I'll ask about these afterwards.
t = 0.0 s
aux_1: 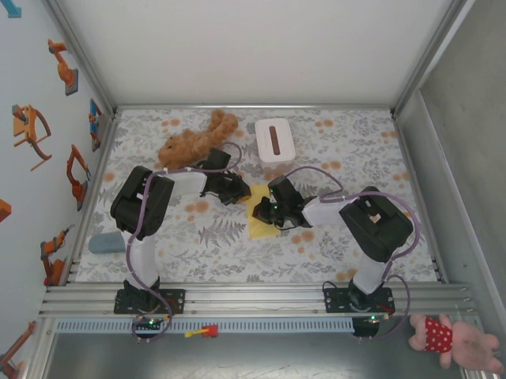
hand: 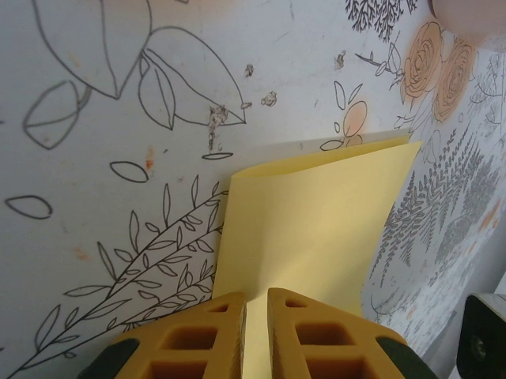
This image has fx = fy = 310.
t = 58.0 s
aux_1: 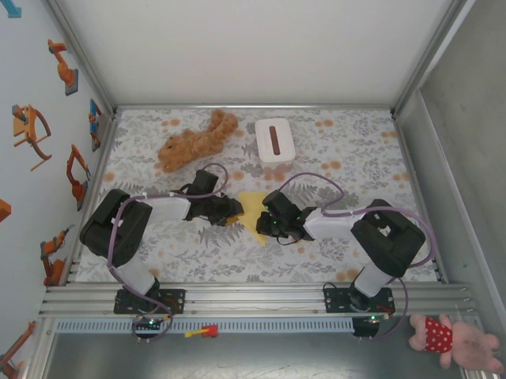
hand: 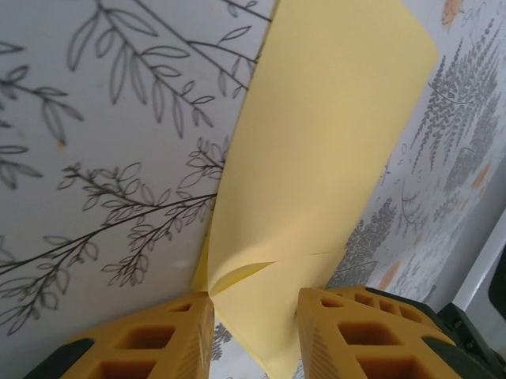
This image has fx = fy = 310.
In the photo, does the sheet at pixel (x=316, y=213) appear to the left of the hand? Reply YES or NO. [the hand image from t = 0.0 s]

NO

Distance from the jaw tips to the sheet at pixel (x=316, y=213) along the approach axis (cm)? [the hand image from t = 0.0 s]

about 1.9 centimeters

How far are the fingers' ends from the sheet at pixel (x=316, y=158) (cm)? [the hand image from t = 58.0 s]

about 5.3 centimeters

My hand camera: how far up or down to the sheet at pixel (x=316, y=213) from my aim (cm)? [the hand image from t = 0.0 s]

2.1 centimeters up

